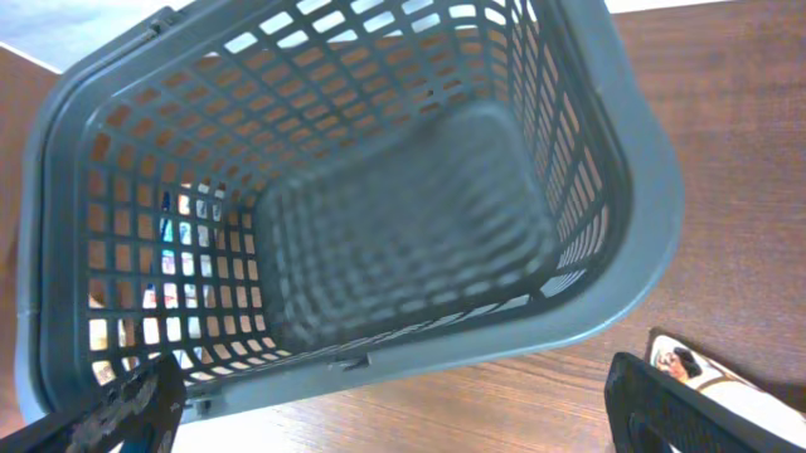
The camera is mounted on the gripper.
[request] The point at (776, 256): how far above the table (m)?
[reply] It's 0.000 metres up.
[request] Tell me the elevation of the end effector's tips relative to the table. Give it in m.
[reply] The drop is 0.377 metres.
